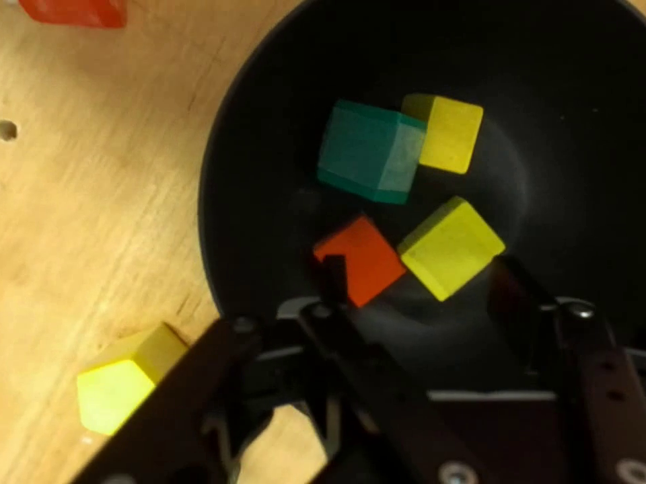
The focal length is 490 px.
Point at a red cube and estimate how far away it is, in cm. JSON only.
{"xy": [372, 261], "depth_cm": 21.0}
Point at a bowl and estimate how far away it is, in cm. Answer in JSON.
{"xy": [625, 175], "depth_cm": 18.6}
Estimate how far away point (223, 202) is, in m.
0.17
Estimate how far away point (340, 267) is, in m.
0.15
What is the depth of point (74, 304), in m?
0.24
